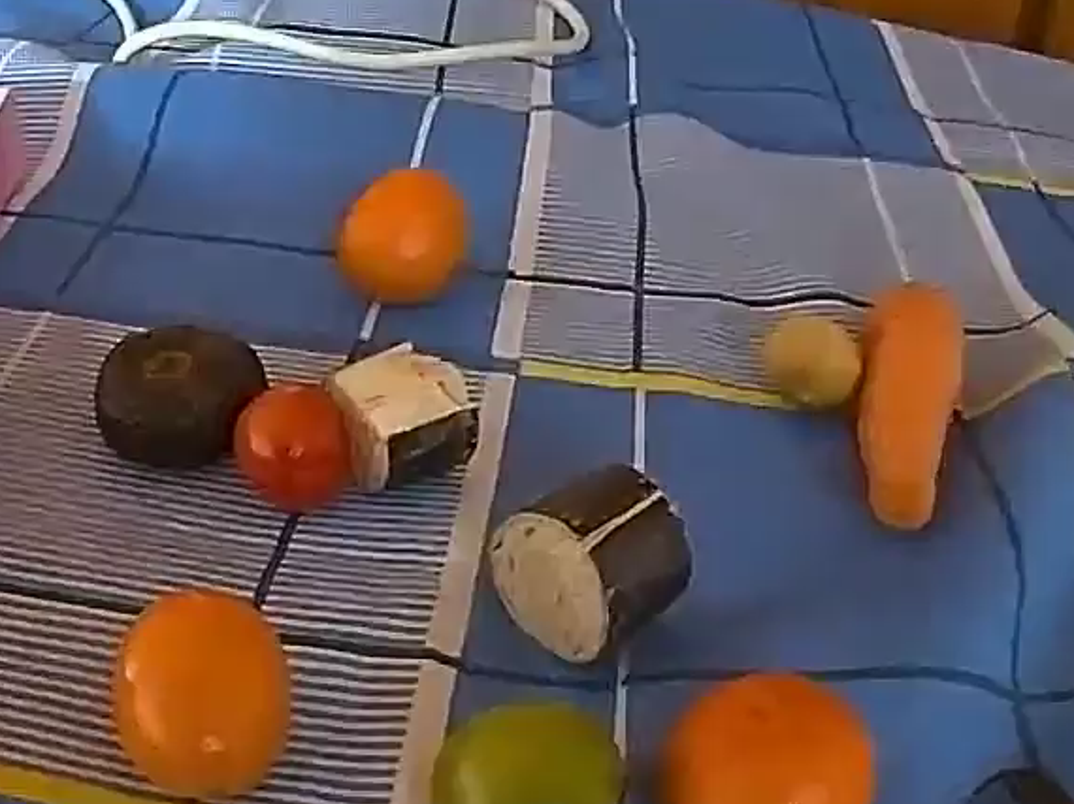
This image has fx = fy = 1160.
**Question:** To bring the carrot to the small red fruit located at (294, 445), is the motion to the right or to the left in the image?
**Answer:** Left

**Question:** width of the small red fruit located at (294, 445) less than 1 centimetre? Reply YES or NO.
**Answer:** NO

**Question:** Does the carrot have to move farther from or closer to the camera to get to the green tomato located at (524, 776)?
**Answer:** Closer

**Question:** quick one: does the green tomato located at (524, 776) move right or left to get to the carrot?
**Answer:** Right

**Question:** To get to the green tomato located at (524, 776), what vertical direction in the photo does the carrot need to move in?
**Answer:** Down

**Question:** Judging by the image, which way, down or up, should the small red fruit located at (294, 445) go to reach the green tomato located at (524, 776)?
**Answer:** Down

